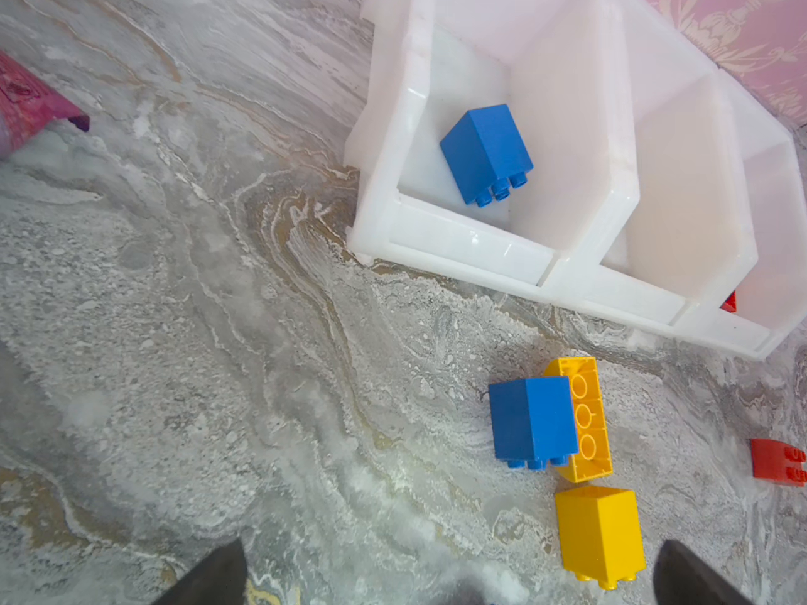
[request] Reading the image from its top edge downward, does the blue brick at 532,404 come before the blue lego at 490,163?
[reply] no
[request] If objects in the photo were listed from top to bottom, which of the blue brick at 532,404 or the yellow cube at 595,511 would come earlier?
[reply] the blue brick
